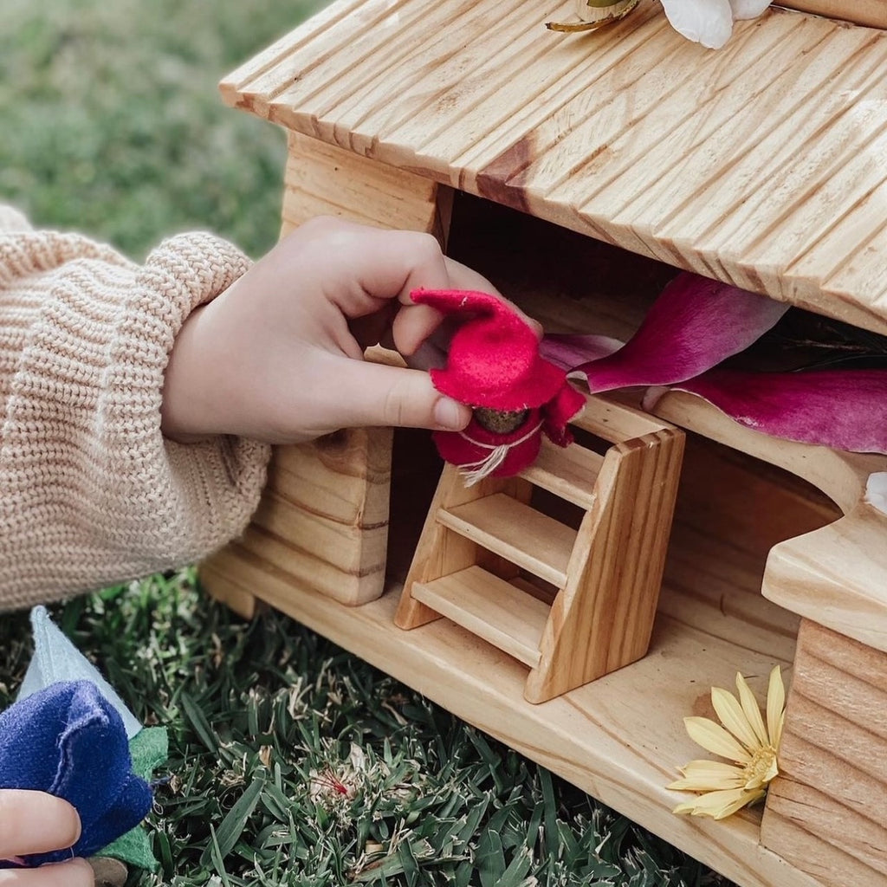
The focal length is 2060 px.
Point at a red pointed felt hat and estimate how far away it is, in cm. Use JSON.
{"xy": [491, 355], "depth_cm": 53.2}
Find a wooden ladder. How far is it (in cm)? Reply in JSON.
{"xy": [554, 553], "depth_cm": 57.1}
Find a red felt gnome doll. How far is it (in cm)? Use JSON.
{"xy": [497, 388], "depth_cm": 53.0}
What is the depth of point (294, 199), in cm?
61.5
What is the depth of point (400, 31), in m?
0.588
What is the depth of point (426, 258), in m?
0.557
